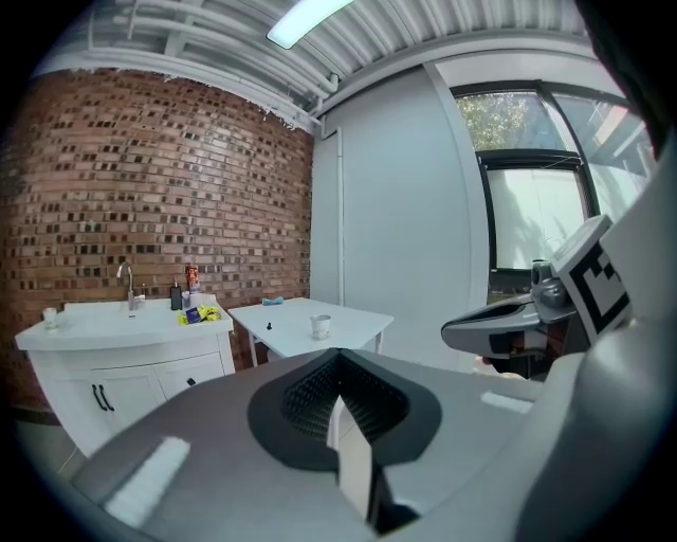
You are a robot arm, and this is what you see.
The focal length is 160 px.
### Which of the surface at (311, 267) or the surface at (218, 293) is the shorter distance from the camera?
The surface at (218, 293)

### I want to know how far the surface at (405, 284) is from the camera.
0.981 metres

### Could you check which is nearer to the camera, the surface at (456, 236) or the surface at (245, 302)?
The surface at (456, 236)

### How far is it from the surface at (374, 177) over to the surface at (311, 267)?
0.977 metres

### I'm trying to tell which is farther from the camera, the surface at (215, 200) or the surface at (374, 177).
The surface at (374, 177)

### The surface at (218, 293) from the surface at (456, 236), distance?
1.535 metres

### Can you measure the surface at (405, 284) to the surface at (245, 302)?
1.137 metres

